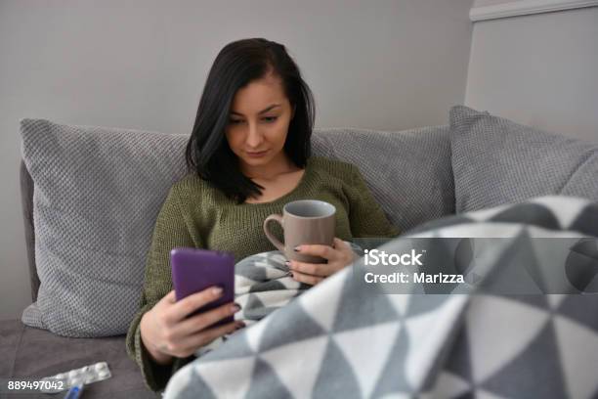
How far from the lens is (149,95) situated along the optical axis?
1.38 m

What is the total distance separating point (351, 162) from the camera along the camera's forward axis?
1.28 metres

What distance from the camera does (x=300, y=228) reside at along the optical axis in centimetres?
71

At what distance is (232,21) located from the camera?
1.39 meters

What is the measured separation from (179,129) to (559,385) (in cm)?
121

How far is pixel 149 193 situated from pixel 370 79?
89 cm

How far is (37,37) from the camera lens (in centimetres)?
122

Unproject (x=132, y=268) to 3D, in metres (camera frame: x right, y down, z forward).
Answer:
(-0.37, 0.15, 1.05)

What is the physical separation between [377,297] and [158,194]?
2.26 ft

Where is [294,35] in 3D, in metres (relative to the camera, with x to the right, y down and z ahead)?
(-0.01, -0.51, 1.48)

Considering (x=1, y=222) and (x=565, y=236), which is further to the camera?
(x=1, y=222)

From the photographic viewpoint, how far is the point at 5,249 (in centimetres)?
138

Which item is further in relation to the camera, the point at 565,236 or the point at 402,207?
the point at 402,207

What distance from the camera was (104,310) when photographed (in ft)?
3.37

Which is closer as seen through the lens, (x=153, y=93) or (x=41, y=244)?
(x=41, y=244)

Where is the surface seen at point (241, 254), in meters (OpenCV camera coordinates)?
(-0.12, 0.12, 1.01)

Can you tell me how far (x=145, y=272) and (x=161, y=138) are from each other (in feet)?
1.08

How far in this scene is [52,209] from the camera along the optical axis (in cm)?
102

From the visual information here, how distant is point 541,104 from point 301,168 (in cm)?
83

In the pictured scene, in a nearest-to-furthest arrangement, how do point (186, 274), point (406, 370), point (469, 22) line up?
point (406, 370)
point (186, 274)
point (469, 22)

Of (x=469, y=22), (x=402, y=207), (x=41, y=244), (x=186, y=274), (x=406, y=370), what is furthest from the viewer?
(x=469, y=22)

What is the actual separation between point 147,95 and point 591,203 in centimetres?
117

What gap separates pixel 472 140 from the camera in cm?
125
